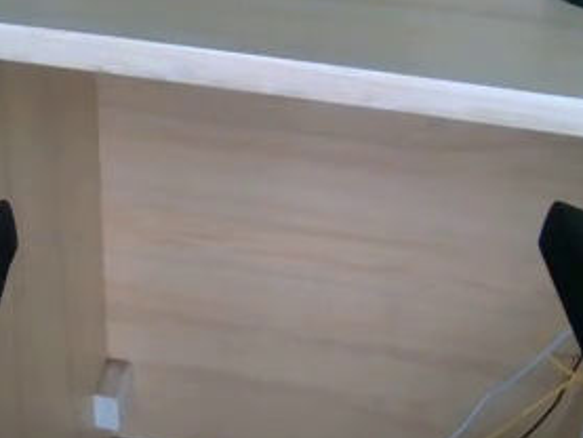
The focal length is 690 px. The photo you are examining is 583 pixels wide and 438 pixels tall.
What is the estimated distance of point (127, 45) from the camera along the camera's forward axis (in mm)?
301

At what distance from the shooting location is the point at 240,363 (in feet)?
3.481

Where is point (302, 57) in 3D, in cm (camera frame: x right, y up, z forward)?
(0.3, 7.0, 30.8)

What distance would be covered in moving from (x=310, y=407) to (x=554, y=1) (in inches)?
31.60

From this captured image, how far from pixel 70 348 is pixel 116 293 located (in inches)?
5.65

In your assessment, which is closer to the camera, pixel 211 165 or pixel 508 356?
pixel 211 165

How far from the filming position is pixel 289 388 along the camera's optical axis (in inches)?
42.87

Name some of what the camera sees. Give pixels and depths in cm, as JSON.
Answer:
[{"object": "desk", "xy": [405, 5], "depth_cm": 40.5}]

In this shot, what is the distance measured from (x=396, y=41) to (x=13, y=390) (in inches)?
21.95

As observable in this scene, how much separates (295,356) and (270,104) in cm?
41.5

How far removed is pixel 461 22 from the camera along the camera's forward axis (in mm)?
390

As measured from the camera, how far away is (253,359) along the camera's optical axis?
3.456 ft

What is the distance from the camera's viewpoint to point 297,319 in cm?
100.4

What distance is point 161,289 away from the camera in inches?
38.72

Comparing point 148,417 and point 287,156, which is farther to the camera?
point 148,417

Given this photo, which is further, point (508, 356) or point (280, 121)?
point (508, 356)

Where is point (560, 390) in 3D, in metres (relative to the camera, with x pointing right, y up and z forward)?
(0.397, -0.258, 1.050)

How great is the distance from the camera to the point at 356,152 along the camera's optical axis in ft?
2.799
